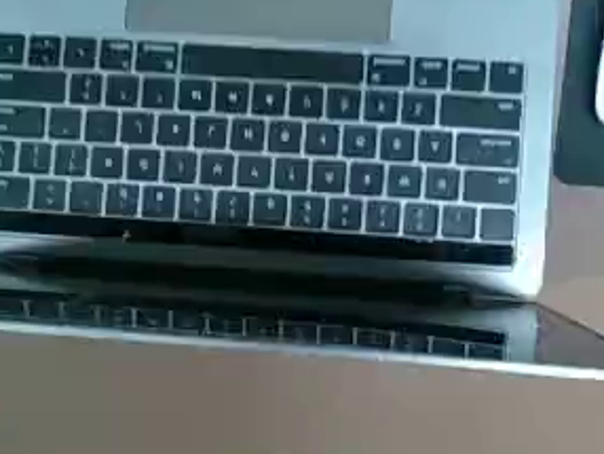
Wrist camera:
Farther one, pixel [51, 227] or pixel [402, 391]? pixel [402, 391]
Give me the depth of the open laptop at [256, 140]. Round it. roughly 42 centimetres
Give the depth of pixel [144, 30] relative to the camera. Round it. roughly 43 centimetres
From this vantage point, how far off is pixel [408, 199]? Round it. roughly 41 centimetres
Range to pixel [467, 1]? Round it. roughly 41 centimetres
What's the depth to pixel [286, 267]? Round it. roughly 41 centimetres
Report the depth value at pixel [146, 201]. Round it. roughly 42 centimetres
